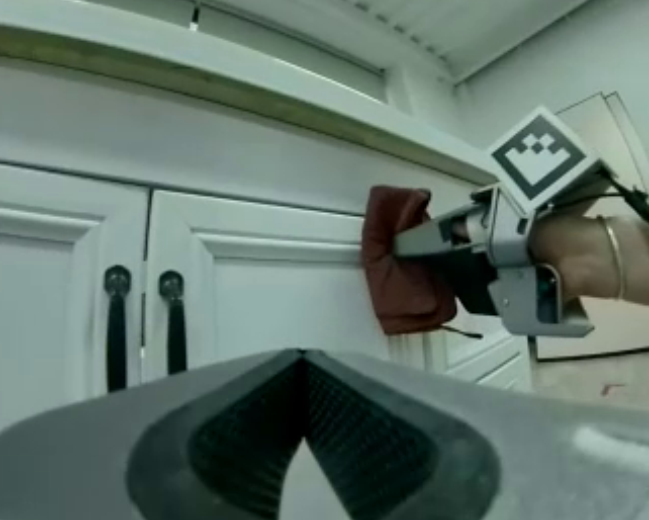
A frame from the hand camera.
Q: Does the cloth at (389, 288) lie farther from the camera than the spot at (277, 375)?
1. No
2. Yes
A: 2
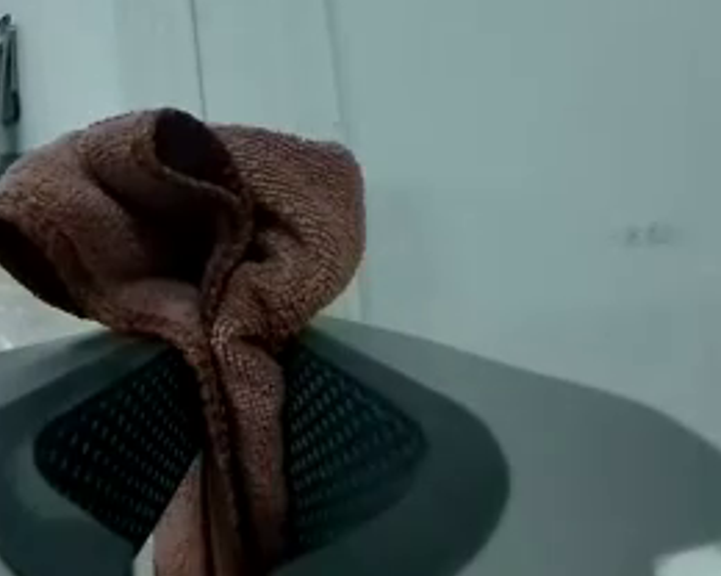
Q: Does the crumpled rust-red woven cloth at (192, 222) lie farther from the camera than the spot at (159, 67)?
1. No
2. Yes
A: 1
